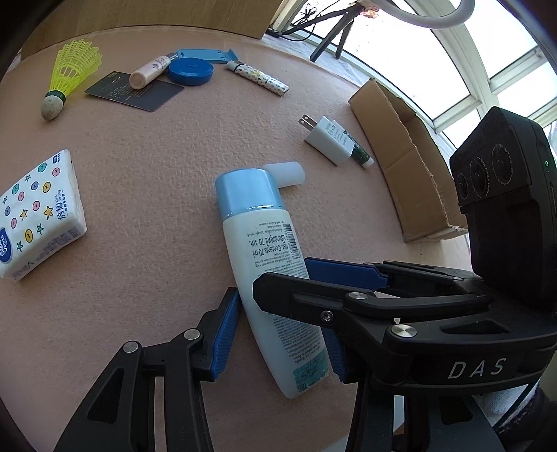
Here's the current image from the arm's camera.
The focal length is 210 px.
Let me know the depth of the cardboard box at (407, 156). (Unit: metres) Answer: roughly 0.219 m
Checking: how far is the light-blue cap at (249, 192) from my camera right now? (Unit: metres) Answer: roughly 0.119 m
Tell me the distance between the camera and the surface at (260, 272). (Unit: metres) Answer: roughly 0.109 m
